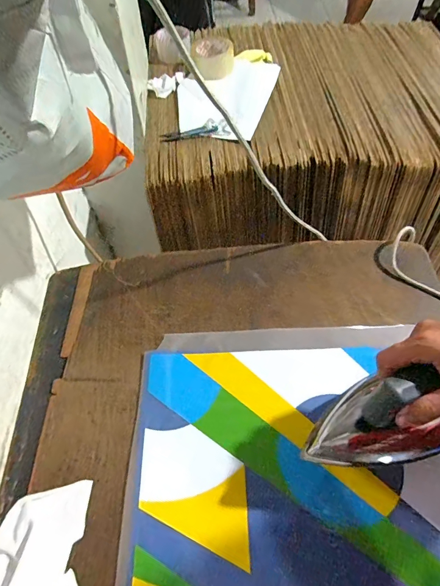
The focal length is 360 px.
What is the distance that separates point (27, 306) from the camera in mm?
564

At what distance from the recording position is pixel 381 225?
81.8 centimetres

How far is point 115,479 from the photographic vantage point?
461 millimetres

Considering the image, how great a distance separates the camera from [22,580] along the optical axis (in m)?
0.398

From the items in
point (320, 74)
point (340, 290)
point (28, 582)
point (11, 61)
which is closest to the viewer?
point (11, 61)

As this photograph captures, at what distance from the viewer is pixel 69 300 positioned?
24.07 inches

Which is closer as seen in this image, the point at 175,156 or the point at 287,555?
the point at 287,555

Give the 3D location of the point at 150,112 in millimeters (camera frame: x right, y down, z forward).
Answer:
(-157, -409, 811)

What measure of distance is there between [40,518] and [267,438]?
294 mm

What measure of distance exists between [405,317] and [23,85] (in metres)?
0.556

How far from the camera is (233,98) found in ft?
2.654

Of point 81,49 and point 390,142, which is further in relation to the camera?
point 390,142

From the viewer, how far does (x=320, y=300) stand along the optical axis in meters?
0.587

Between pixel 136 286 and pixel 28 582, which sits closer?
pixel 28 582

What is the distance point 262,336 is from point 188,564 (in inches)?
11.72

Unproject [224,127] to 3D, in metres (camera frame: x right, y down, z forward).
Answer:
(0.010, -0.347, 0.747)

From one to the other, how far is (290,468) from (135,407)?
225 mm

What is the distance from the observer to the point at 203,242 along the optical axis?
2.671 ft

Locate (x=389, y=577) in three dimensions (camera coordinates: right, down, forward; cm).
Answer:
(18.8, 31.5, 39.5)

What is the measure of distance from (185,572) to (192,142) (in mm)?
700

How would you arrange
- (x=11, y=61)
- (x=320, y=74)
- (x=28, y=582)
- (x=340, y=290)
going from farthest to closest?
1. (x=320, y=74)
2. (x=340, y=290)
3. (x=28, y=582)
4. (x=11, y=61)

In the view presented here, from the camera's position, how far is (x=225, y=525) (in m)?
0.425

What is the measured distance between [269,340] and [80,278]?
1.146ft
